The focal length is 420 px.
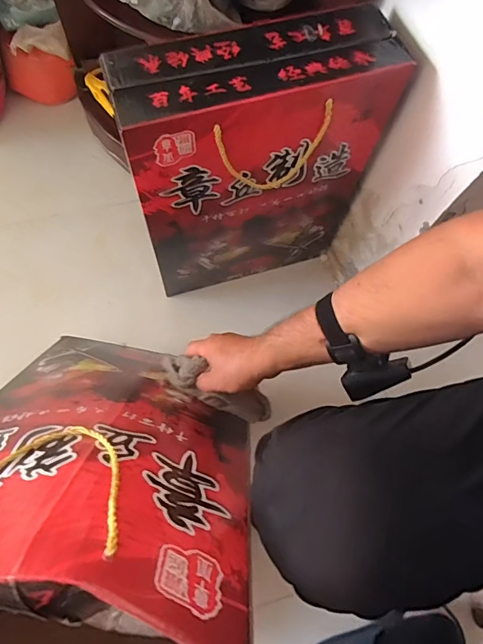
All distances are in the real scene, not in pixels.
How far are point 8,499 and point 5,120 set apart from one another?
976 mm

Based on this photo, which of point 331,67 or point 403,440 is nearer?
point 403,440

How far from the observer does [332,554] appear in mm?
308

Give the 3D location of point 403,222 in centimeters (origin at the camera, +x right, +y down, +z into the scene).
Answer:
(23.9, -15.0, 61.4)

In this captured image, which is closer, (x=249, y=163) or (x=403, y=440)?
(x=403, y=440)

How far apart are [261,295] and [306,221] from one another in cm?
20.5

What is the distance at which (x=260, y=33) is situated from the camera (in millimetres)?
451

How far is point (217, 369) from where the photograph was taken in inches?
20.93

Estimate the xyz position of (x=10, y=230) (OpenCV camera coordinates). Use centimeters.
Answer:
(-53.5, -21.4, 91.8)

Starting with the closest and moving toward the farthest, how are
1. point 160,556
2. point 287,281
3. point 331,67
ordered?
1. point 160,556
2. point 331,67
3. point 287,281

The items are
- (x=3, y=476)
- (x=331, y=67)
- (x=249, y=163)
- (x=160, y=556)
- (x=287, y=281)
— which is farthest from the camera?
(x=287, y=281)

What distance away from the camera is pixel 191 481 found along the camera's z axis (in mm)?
415

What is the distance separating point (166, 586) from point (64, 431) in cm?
18.6

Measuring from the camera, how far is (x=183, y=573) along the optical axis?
1.054 feet

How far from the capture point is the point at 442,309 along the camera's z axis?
357 millimetres

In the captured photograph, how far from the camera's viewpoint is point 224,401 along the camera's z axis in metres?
0.58

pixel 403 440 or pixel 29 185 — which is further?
pixel 29 185

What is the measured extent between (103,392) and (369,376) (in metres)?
0.30

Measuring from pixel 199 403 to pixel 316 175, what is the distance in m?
0.36

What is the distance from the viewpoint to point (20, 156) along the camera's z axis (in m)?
0.95

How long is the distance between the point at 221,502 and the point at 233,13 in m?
0.65

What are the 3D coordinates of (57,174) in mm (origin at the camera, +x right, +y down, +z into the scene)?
(-449, -359, 951)

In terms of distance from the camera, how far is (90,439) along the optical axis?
41.2 cm
